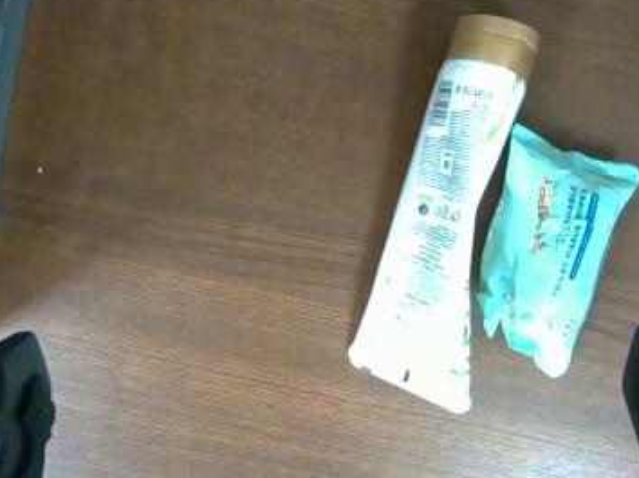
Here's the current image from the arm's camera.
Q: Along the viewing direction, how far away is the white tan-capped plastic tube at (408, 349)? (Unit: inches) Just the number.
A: 12.8
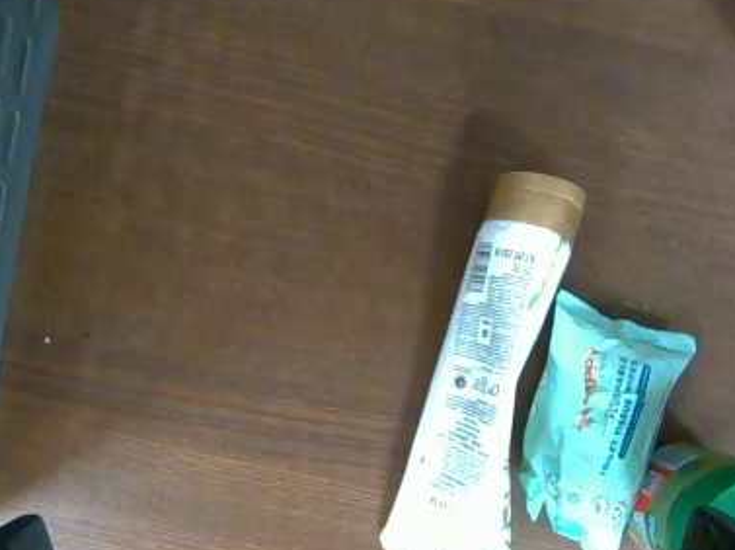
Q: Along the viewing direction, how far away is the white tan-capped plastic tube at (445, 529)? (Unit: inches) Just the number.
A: 12.8
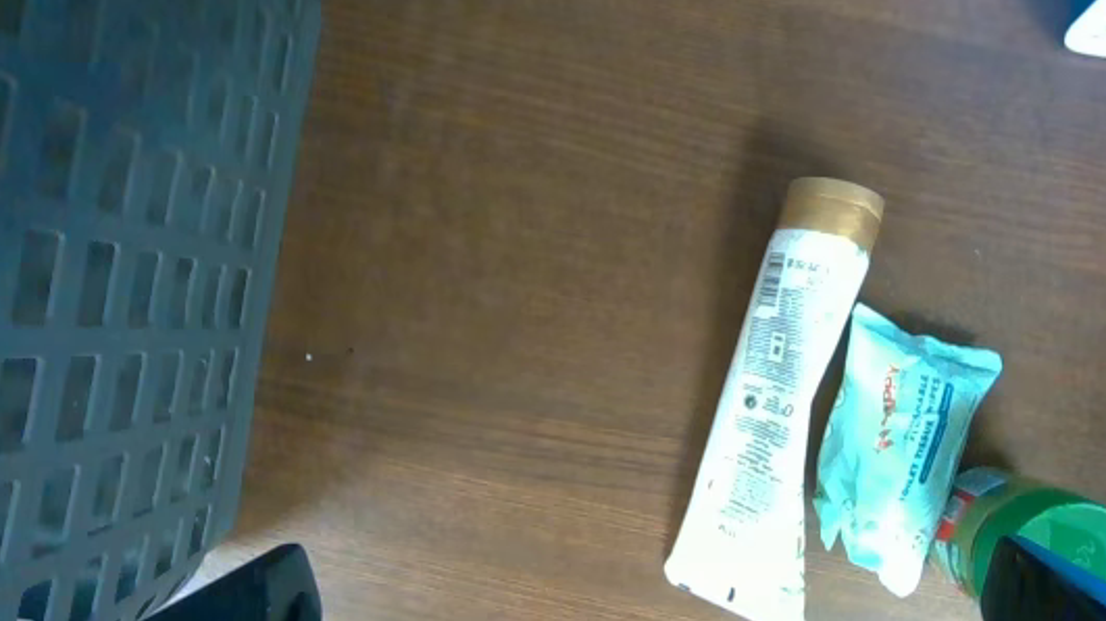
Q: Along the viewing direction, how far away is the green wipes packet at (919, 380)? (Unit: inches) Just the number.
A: 12.6
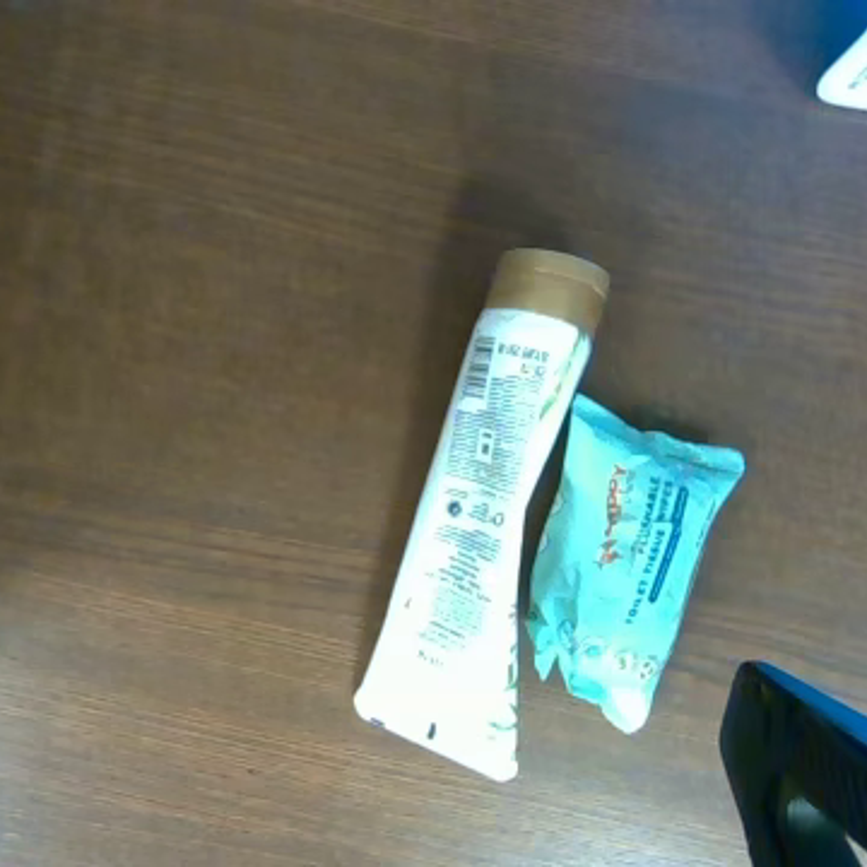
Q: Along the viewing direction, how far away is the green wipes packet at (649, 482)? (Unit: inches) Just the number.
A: 12.6
